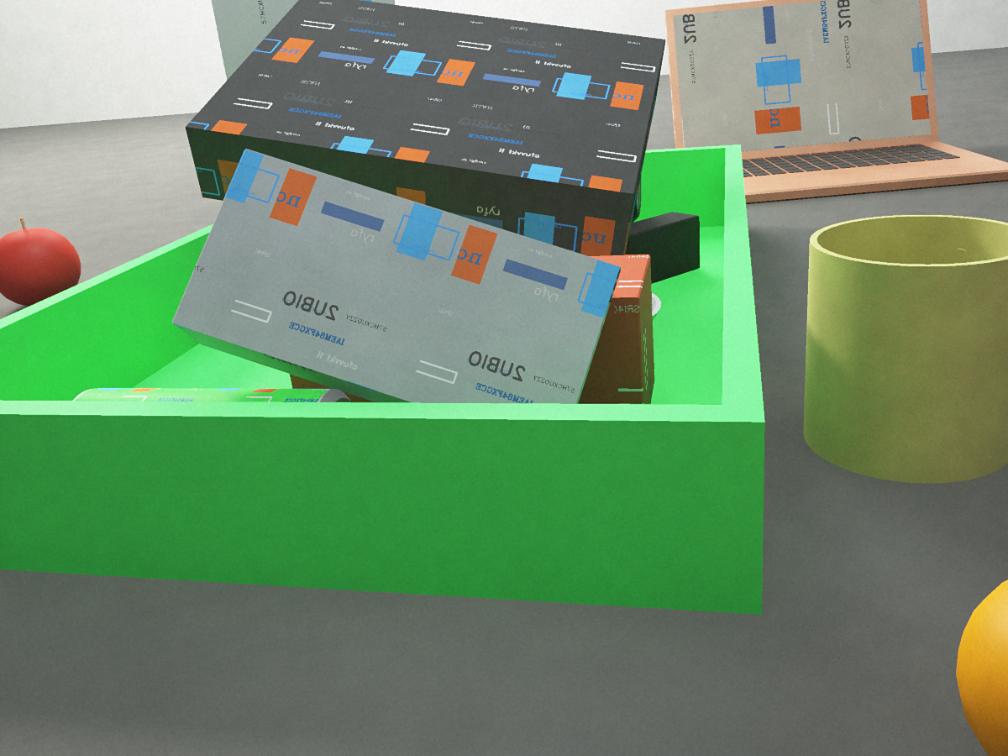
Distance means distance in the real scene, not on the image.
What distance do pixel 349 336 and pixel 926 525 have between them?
24.9 centimetres

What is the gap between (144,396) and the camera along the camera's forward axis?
42.1 centimetres

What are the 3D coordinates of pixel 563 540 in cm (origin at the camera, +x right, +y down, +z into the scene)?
(2.1, 5.9, 32.7)

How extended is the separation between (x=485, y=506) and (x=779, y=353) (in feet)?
0.94

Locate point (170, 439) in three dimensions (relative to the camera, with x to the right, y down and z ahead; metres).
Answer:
(-0.128, 0.024, 0.349)

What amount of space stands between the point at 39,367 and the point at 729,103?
35.07 inches

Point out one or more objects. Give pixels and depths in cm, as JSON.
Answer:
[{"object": "mug", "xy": [909, 347], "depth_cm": 37.3}]

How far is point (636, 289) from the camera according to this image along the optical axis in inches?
17.06

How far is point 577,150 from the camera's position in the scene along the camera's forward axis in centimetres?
58.5

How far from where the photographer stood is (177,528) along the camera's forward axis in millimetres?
366

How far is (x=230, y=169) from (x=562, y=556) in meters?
0.40

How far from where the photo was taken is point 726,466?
0.30 m

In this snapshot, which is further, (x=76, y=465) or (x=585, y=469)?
(x=76, y=465)

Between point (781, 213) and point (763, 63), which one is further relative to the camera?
point (763, 63)

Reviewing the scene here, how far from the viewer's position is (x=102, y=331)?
560 millimetres

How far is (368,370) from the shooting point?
38.5 centimetres

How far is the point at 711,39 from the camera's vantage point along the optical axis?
113.3 cm

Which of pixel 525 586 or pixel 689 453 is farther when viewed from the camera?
pixel 525 586
